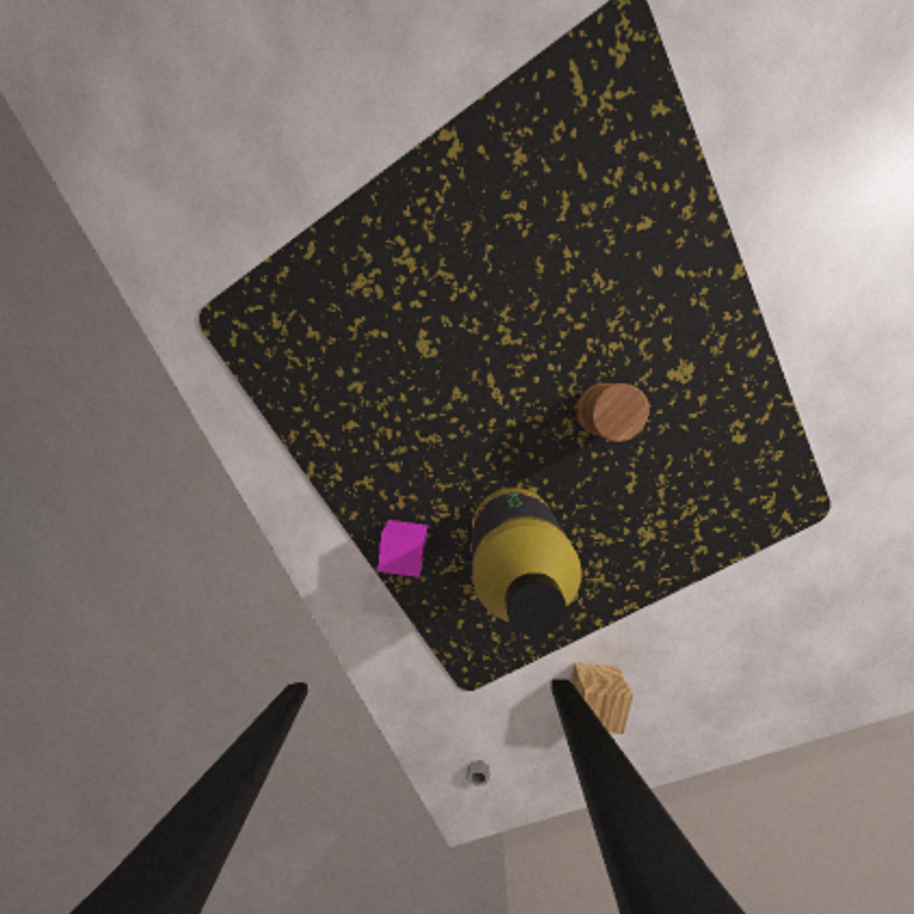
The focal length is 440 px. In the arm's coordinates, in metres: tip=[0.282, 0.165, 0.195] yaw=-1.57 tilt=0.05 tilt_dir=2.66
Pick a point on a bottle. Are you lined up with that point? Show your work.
Bottle: at (523, 562)
Spot straight below the gripper: (453, 498)
Gap right in the image ≈ 0.041 m
Gap up in the image ≈ -0.006 m
Image right, in the arm's axes = (cos(yaw), sin(yaw)) = (cos(-1.57), sin(-1.57)) = (0.001, -1.000)
Image up, in the arm's axes = (-sin(yaw), cos(yaw)) = (1.000, 0.001)
Move = gap right * image right + gap up * image up = 0.041 * (0.001, -1.000) + (-0.006) * (1.000, 0.001) = (-0.006, -0.041) m
Target = tip + move = (0.282, 0.165) + (-0.006, -0.041) = (0.276, 0.124) m
Distance to move = sqrt((-0.006)^2 + (-0.041)^2) = 0.041 m
Lined up (within 0.02 m)? 0.041 >= 0.02, so no
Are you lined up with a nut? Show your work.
Nut: at (477, 774)
Spot straight below the gripper: (453, 498)
Gap right in the image ≈ 0.018 m
Gap up in the image ≈ -0.273 m
Image right, in the arm's axes = (cos(yaw), sin(yaw)) = (cos(-1.57), sin(-1.57)) = (0.001, -1.000)
Image up, in the arm's axes = (-sin(yaw), cos(yaw)) = (1.000, 0.001)
Move = gap right * image right + gap up * image up = 0.018 * (0.001, -1.000) + (-0.273) * (1.000, 0.001) = (-0.273, -0.018) m
Target = tip + move = (0.282, 0.165) + (-0.273, -0.018) = (0.009, 0.147) m
Distance to move = sqrt((-0.273)^2 + (-0.018)^2) = 0.274 m
Lined up (within 0.02 m)? 0.274 >= 0.02, so no
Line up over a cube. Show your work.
Cube: at (401, 549)
Spot straight below the gripper: (453, 498)
Gap right in the image ≈ -0.037 m
Gap up in the image ≈ -0.029 m
Image right, in the arm's axes = (cos(yaw), sin(yaw)) = (cos(-1.57), sin(-1.57)) = (0.001, -1.000)
Image up, in the arm's axes = (-sin(yaw), cos(yaw)) = (1.000, 0.001)
Move = gap right * image right + gap up * image up = -0.037 * (0.001, -1.000) + (-0.029) * (1.000, 0.001) = (-0.029, 0.037) m
Target = tip + move = (0.282, 0.165) + (-0.029, 0.037) = (0.253, 0.202) m
Distance to move = sqrt((-0.029)^2 + 0.037^2) = 0.047 m
Lined up before moving (within 0.02 m)? 0.047 >= 0.02, so no
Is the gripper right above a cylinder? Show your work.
Cylinder: at (614, 410)
Spot straight below the gripper: (453, 498)
Gap right in the image ≈ 0.103 m
Gap up in the image ≈ 0.067 m
Image right, in the arm's axes = (cos(yaw), sin(yaw)) = (cos(-1.57), sin(-1.57)) = (0.001, -1.000)
Image up, in the arm's axes = (-sin(yaw), cos(yaw)) = (1.000, 0.001)
Move = gap right * image right + gap up * image up = 0.103 * (0.001, -1.000) + 0.067 * (1.000, 0.001) = (0.067, -0.103) m
Target = tip + move = (0.282, 0.165) + (0.067, -0.103) = (0.349, 0.062) m
Distance to move = sqrt(0.067^2 + (-0.103)^2) = 0.123 m
Lined up (within 0.02 m)? 0.123 >= 0.02, so no
